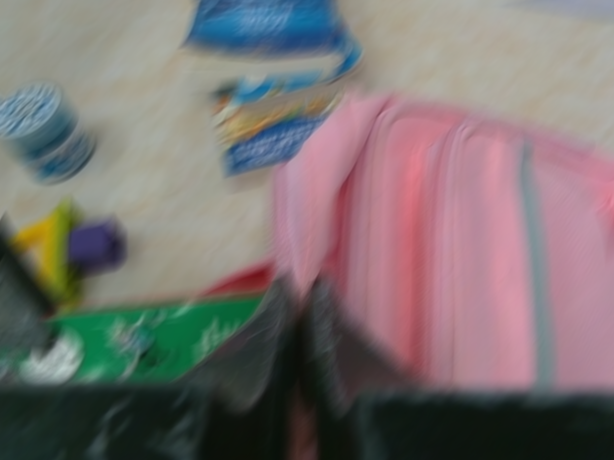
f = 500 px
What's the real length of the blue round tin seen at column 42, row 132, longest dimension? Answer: 93 mm
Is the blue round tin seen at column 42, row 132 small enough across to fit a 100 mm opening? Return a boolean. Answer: true
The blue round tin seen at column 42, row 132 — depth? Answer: 460 mm
